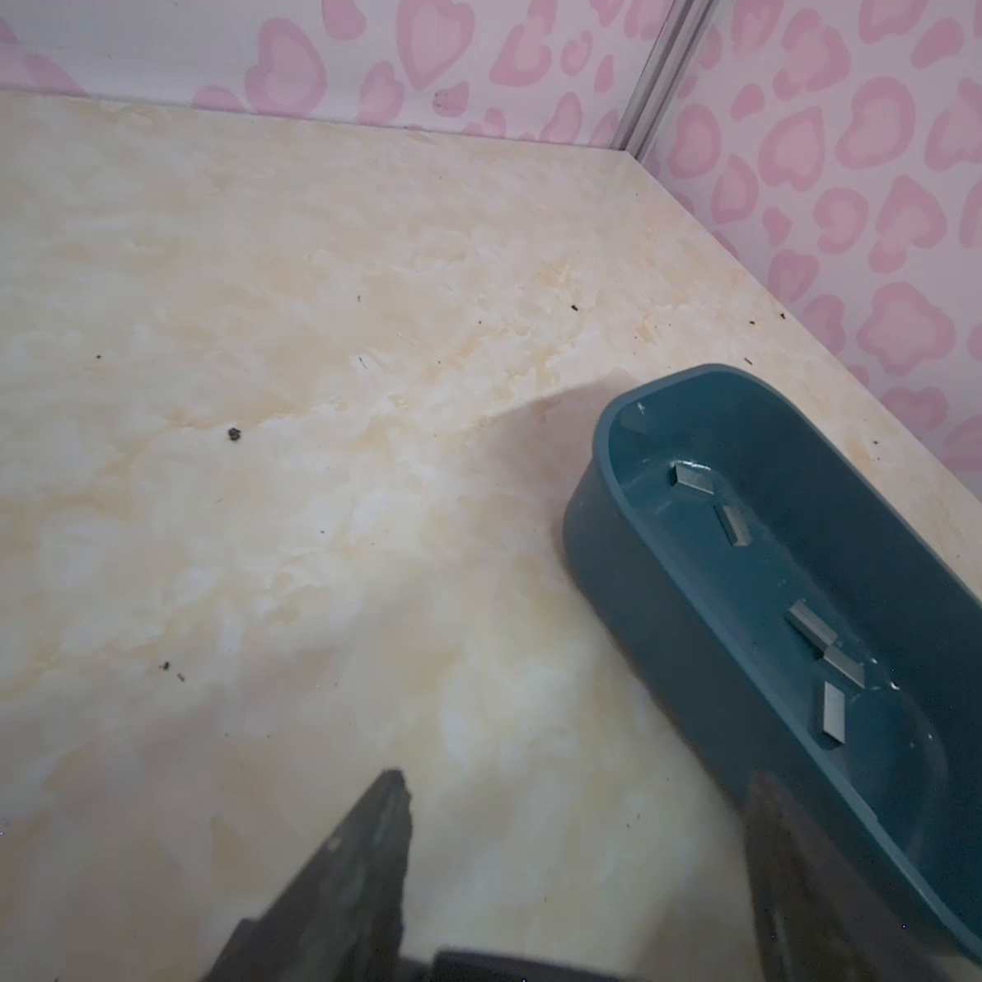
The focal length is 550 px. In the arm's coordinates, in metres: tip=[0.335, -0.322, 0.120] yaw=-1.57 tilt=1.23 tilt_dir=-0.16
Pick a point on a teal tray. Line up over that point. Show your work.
Teal tray: at (624, 584)
Spot straight below the gripper: (415, 903)
Error right in the picture ≈ 0.058 m
Error up in the picture ≈ 0.098 m
Picture right, in the arm's axes = (cos(yaw), sin(yaw)) = (cos(-1.57), sin(-1.57)) = (0.001, -1.000)
Picture up, in the arm's axes = (-sin(yaw), cos(yaw)) = (1.000, 0.001)
Move = error right * picture right + error up * picture up = 0.058 * (0.001, -1.000) + 0.098 * (1.000, 0.001) = (0.098, -0.058) m
New position = tip + move = (0.335, -0.322) + (0.098, -0.058) = (0.433, -0.380) m
Length of the move = sqrt(0.098^2 + (-0.058)^2) = 0.114 m
Lined up before the move (within 0.02 m)? 0.114 >= 0.02, so no
